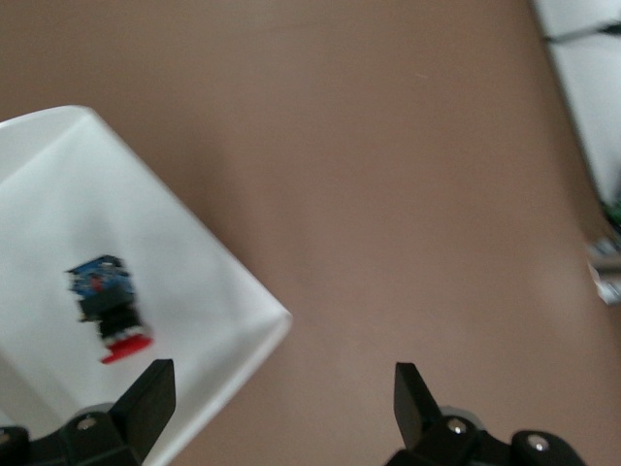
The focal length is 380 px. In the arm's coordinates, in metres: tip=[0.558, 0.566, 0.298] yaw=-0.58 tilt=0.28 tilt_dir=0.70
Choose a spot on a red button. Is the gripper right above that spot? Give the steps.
Red button: at (127, 349)
Spot straight below the gripper: (283, 322)
Gap right in the image: about -0.128 m
Gap up in the image: about -0.010 m
Image right, in the arm's axes = (cos(yaw), sin(yaw)) = (cos(-0.58), sin(-0.58)) = (0.836, -0.548)
Image up, in the arm's axes = (-sin(yaw), cos(yaw)) = (0.548, 0.836)
Move = gap right * image right + gap up * image up = -0.128 * (0.836, -0.548) + (-0.010) * (0.548, 0.836) = (-0.112, 0.062) m
Goal = tip + move = (0.558, 0.566) + (-0.112, 0.062) = (0.446, 0.628) m
Distance to move = sqrt((-0.112)^2 + 0.062^2) = 0.128 m
Lined up (within 0.02 m)? 0.128 >= 0.02, so no
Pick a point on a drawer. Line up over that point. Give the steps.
Drawer: at (88, 194)
Spot straight below the gripper: (283, 322)
Gap right in the image: about -0.169 m
Gap up in the image: about 0.121 m
Image right, in the arm's axes = (cos(yaw), sin(yaw)) = (cos(-0.58), sin(-0.58)) = (0.836, -0.548)
Image up, in the arm's axes = (-sin(yaw), cos(yaw)) = (0.548, 0.836)
Move = gap right * image right + gap up * image up = -0.169 * (0.836, -0.548) + 0.121 * (0.548, 0.836) = (-0.075, 0.194) m
Goal = tip + move = (0.558, 0.566) + (-0.075, 0.194) = (0.483, 0.760) m
Distance to move = sqrt((-0.075)^2 + 0.194^2) = 0.208 m
Already lined up (within 0.02 m)? 0.208 >= 0.02, so no
